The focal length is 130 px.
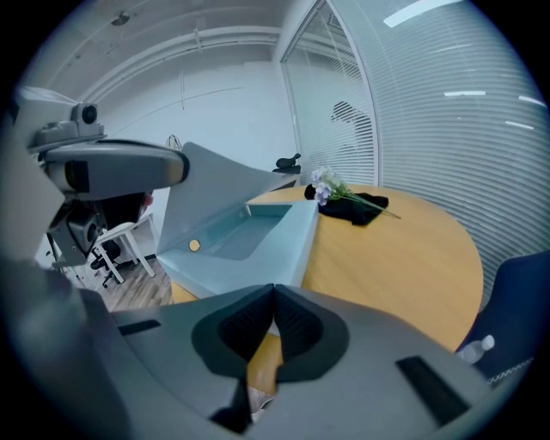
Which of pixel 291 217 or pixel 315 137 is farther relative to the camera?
pixel 315 137

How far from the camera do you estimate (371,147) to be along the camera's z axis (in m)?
0.62

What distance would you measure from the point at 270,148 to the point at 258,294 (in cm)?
177.3

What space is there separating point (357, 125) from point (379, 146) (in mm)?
221

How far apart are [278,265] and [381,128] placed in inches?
35.52

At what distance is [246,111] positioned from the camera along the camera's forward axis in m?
1.37

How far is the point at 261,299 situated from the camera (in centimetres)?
8.7

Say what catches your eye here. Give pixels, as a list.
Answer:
- cover [215, 186]

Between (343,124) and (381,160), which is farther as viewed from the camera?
(343,124)

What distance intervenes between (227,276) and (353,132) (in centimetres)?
104.6

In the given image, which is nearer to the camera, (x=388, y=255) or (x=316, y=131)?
(x=388, y=255)

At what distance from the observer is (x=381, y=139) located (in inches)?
21.69

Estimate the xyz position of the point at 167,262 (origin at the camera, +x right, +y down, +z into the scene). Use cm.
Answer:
(-17.0, 6.6, 15.7)

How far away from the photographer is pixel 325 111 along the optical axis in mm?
870

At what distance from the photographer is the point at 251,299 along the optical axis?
8.0 cm

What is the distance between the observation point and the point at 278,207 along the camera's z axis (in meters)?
0.37

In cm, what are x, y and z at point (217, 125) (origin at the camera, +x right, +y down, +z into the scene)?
(-77.8, -122.5, 137.2)

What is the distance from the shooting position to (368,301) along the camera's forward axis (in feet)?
0.42
